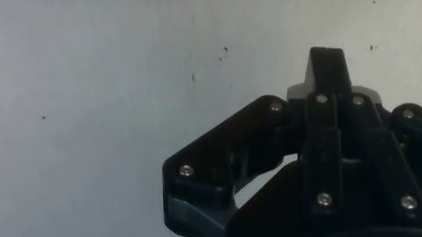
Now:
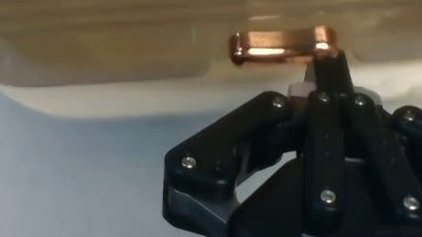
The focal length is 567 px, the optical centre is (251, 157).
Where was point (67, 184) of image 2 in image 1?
[18, 27]
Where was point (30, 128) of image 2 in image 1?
out of view
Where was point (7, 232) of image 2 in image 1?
out of view
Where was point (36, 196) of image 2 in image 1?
out of view
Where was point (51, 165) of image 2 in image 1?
out of view
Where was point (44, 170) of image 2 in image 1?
out of view
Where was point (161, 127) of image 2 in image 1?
out of view
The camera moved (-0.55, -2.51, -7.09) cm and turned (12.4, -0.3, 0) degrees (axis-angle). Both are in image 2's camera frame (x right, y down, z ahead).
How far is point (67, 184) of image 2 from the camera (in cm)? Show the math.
Match in image 1: (18, 27)
Lens distortion: small
With the camera's turn undone = (18, 27) rotated by (-12.4, 0.3, 0) degrees = (27, 152)
Disparity in x = 27 - 67 = -40 px
Pixels from centre = 27 - 251 = -224 px
Depth = (focal length * move right - pixels from centre * move ahead) / disparity = (567 * (-0.55) - (-224) * (-7.09)) / (-40) = (-311.85 - 1588.16) / (-40) = -1900.01 / (-40) = 47.5 cm
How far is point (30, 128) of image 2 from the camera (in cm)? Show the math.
Match in image 1: out of view, so can't triangulate
Estimated depth: about 46.8 cm
